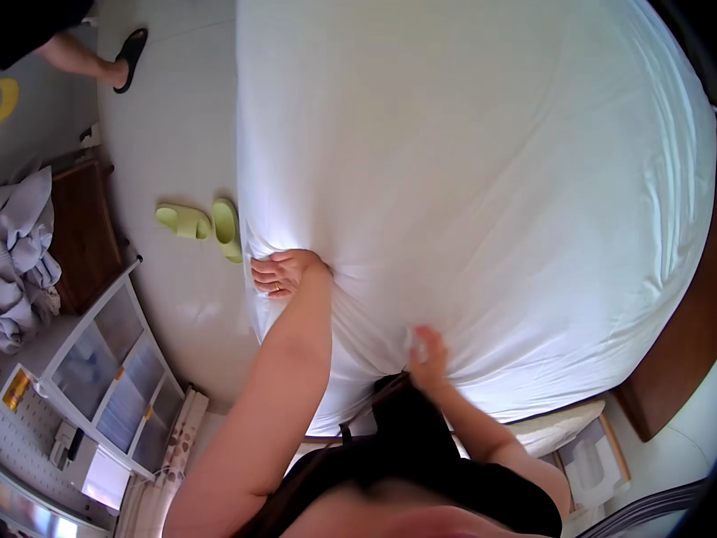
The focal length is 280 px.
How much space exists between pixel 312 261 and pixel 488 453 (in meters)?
0.481

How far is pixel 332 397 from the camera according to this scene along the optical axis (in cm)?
66.7

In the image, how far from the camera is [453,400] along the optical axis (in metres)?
0.455

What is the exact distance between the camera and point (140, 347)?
1005 mm

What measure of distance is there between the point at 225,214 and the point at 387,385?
2.640 feet

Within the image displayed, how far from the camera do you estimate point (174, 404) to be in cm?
139.0

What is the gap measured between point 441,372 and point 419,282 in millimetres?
188

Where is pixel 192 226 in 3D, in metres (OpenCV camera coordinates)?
(-0.626, -0.169, 0.898)

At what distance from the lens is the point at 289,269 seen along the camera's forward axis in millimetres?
491

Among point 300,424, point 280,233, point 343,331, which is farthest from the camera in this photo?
point 343,331

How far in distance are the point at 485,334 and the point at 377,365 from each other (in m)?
0.266

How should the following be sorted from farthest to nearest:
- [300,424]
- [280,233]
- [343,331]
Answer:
1. [343,331]
2. [280,233]
3. [300,424]

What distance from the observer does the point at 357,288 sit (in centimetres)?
49.3

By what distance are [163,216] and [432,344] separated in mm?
1030

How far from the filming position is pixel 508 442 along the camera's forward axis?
1.192 feet

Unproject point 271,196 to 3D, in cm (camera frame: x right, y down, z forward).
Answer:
(-12.8, -10.8, 38.4)

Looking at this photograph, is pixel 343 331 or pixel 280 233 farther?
pixel 343 331

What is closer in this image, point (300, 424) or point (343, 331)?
point (300, 424)

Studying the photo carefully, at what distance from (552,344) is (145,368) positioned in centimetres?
173.3

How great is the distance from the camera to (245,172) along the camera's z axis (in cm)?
38.9

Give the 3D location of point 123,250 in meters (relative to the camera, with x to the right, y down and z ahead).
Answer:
(-1.070, -0.096, 0.914)

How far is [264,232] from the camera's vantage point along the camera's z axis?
0.431 metres
